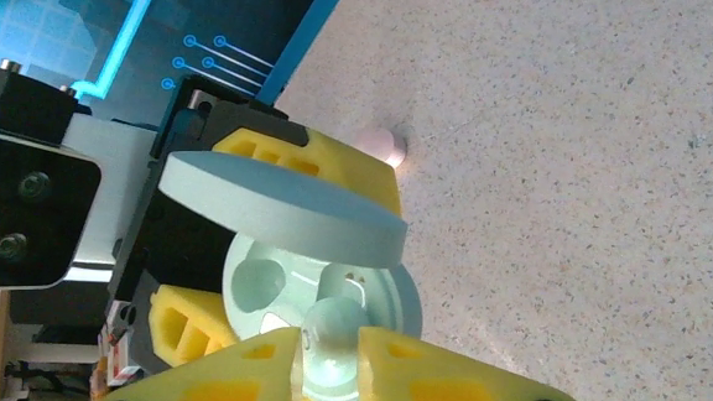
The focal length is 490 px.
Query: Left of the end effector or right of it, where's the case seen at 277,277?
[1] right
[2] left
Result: 2
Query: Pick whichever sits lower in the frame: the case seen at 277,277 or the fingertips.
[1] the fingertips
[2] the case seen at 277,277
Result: 1
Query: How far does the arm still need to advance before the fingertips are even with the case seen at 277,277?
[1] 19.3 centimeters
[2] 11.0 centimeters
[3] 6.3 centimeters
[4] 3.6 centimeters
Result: 4
